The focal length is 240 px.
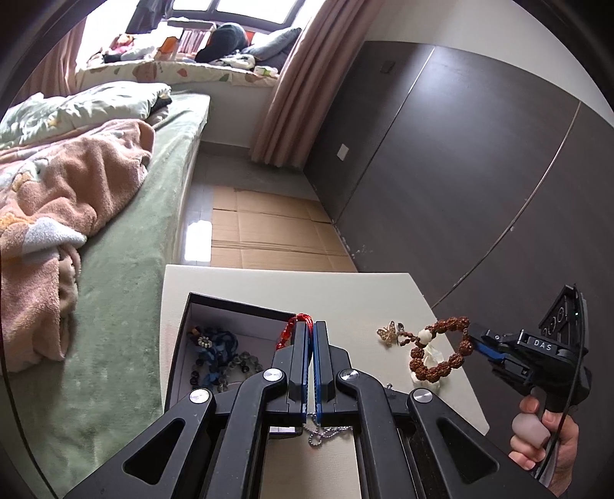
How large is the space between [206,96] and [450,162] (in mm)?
1304

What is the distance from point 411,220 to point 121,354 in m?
0.949

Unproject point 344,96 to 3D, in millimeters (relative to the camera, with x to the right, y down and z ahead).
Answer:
(236, -1122, 1252)

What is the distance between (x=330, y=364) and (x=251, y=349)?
17.1 cm

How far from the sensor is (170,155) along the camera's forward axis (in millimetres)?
451

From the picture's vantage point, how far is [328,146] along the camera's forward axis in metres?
1.423

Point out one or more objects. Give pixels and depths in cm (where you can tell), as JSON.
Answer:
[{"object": "black jewelry box", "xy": [184, 346]}, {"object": "bed", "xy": [127, 269], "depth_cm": 23.0}, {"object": "gold butterfly charm", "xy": [388, 332], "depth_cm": 32.4}, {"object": "silver ball chain", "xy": [322, 434]}, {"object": "red cord bracelet", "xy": [284, 336]}]

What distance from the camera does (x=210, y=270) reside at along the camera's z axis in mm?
286

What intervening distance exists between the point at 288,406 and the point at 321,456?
7.13 inches

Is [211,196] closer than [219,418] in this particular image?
No

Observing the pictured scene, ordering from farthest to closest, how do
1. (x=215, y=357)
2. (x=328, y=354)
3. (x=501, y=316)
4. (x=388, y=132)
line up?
(x=388, y=132) → (x=501, y=316) → (x=215, y=357) → (x=328, y=354)

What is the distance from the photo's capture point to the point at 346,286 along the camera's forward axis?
36.6 centimetres

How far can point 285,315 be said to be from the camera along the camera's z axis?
21.9 cm

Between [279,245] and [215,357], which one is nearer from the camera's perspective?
[215,357]

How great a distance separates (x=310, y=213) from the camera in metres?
1.351

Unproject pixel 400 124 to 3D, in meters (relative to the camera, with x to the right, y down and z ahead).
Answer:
(0.418, -0.649, 0.876)

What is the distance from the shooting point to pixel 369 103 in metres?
1.051

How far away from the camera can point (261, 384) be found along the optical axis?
0.238ft
